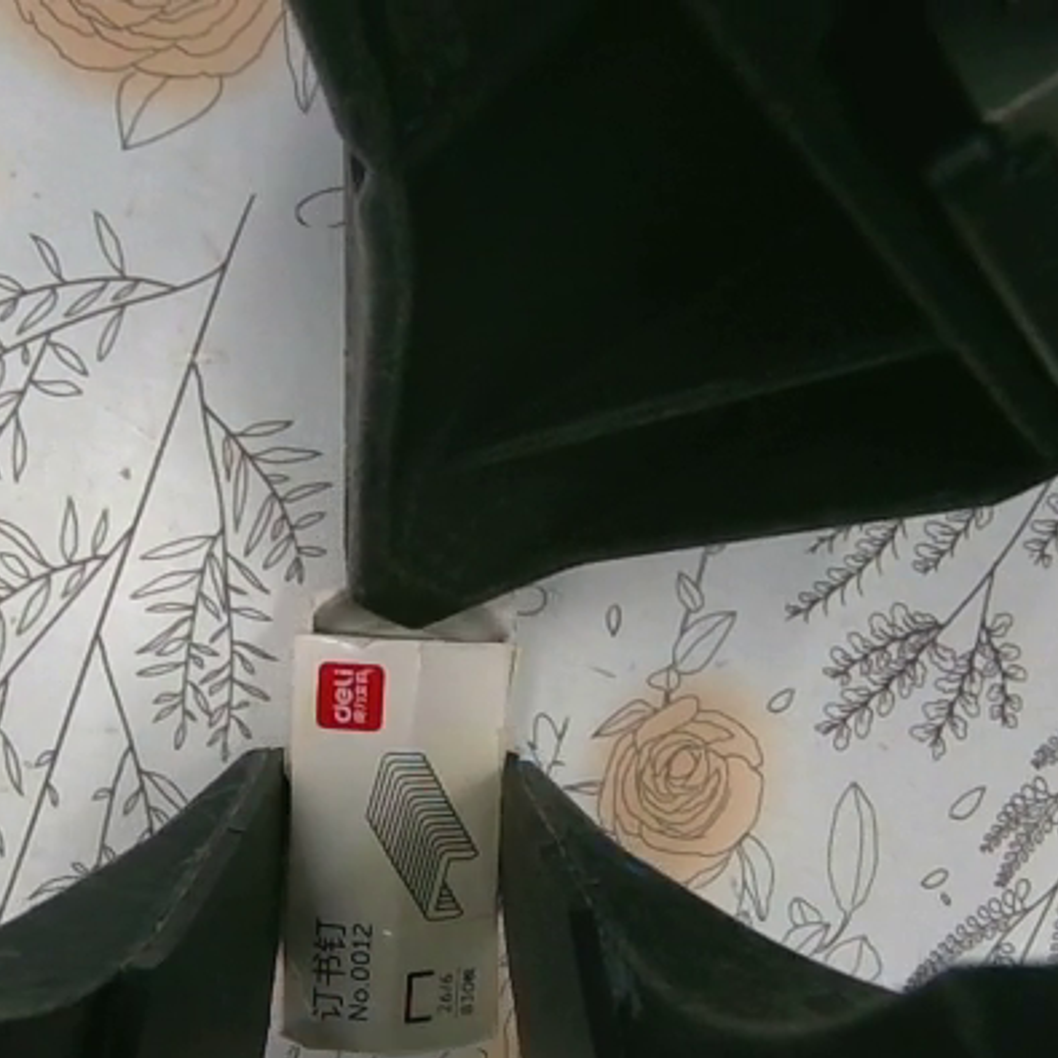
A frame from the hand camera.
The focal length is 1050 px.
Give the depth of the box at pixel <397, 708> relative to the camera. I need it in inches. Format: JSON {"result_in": 5.3}
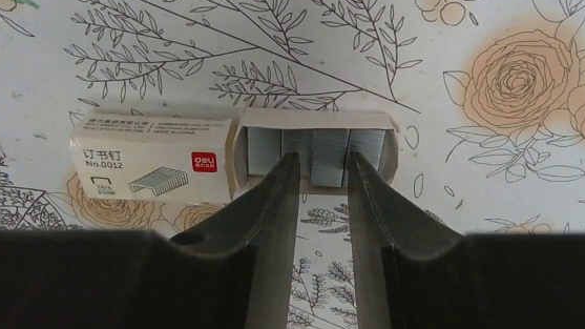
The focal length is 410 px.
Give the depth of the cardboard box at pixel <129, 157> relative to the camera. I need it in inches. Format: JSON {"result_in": 5.6}
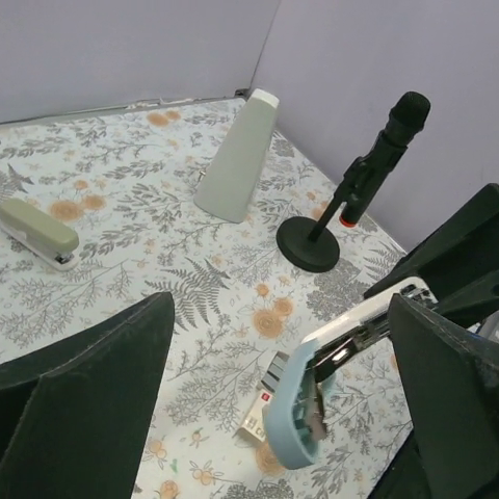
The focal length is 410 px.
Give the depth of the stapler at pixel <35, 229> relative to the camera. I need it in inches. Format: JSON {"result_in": 18.2}
